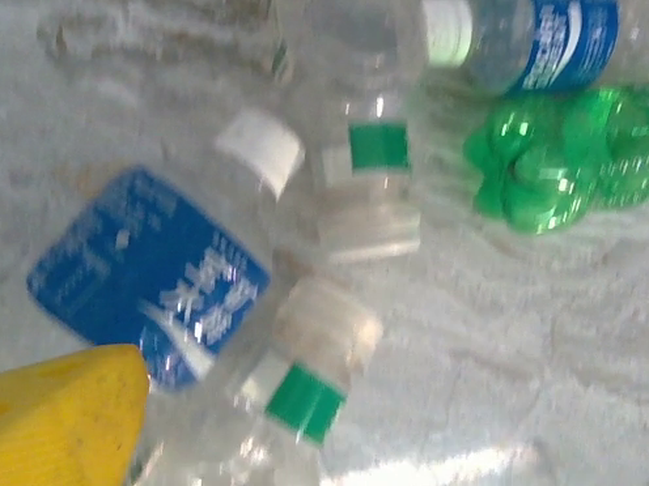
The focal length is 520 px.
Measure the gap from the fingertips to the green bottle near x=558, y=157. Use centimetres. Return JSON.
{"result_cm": 14.6}

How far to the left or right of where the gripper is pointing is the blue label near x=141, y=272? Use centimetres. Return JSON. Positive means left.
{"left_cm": 7.3}

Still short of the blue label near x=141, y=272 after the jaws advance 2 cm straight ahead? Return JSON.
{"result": true}

